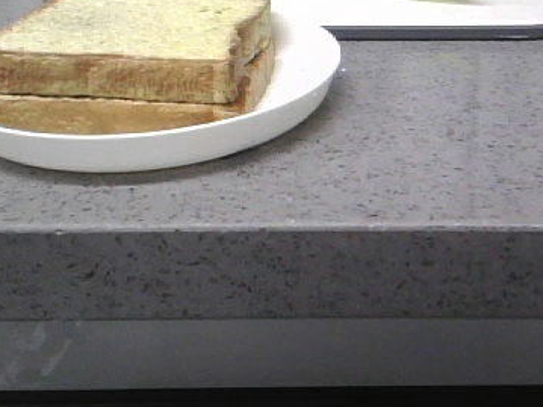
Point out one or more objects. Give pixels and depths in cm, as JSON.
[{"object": "white round plate", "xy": [306, 61], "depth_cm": 39.8}]
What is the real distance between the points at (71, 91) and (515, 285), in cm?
19.1
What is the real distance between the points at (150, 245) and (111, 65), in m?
0.082
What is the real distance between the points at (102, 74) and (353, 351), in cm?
15.2
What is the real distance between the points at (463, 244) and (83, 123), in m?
0.160
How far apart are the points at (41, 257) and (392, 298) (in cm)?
12.5
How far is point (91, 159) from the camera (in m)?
0.278
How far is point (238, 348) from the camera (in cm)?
30.4
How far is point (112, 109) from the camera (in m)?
0.300
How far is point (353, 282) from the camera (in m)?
0.267
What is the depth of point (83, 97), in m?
0.306
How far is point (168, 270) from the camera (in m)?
0.264
